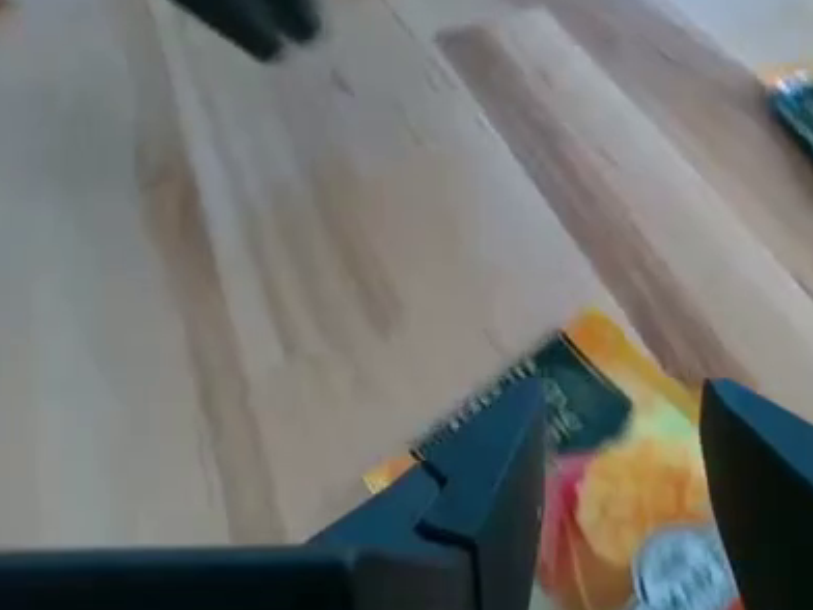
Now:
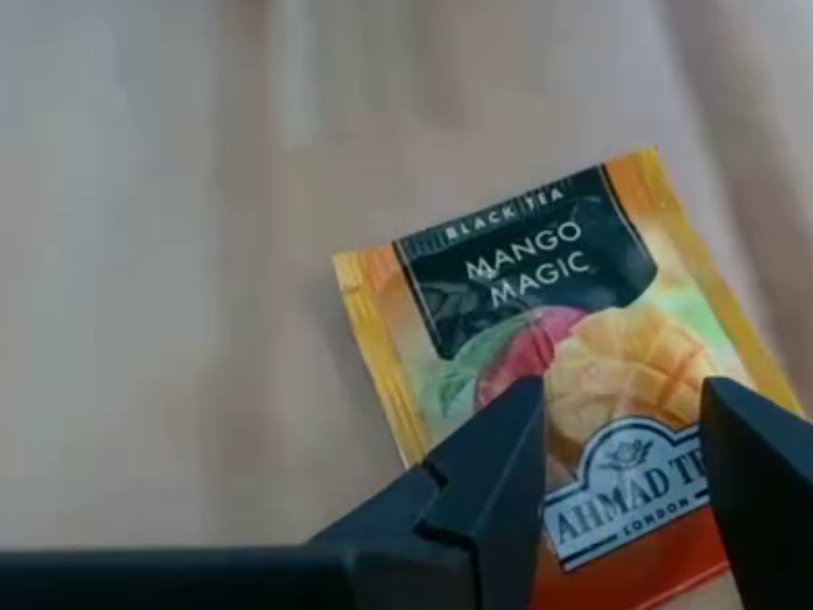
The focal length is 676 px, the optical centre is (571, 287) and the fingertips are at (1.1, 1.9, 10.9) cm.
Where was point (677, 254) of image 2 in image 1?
[647, 384]
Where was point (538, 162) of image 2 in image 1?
[485, 338]
